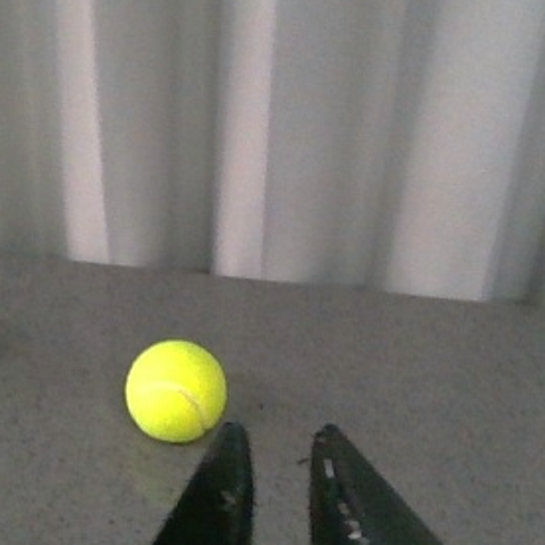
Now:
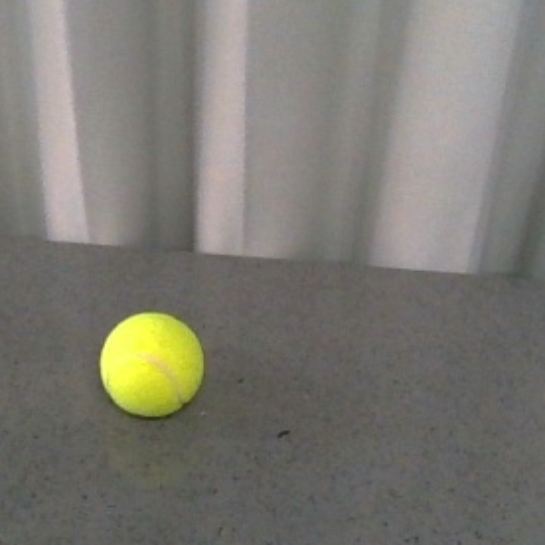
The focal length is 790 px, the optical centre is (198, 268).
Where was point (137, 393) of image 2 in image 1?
[162, 419]
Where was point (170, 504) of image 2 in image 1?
hidden
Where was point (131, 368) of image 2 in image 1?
[156, 393]
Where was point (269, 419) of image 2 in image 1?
[289, 446]
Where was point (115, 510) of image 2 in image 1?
[141, 535]
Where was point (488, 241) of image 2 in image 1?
[502, 269]
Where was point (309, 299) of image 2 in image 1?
[325, 323]
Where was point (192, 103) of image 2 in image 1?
[215, 128]
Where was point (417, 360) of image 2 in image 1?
[432, 388]
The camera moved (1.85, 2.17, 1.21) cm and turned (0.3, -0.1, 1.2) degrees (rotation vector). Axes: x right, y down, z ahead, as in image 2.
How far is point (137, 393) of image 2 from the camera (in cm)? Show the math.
In image 1: (162, 419)
Lens distortion: small
Corrected for the turn = (162, 419) rotated by (-0.3, 0.1, -1.2) degrees = (167, 424)
Parallax in y = 424 - 393 = 31 px
Pixels from centre = 424 - 268 = 156 px
Depth = (focal length × move down - pixels from centre × move ahead) / parallax = (790 × 2.17 - 156 × 1.21) / 31 = (1714.3 - 188.76) / 31 = 1525.54 / 31 = 49.2 cm
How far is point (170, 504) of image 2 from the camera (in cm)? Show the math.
In image 1: hidden, so can't triangulate
Depth by eye ≈ 46.0 cm
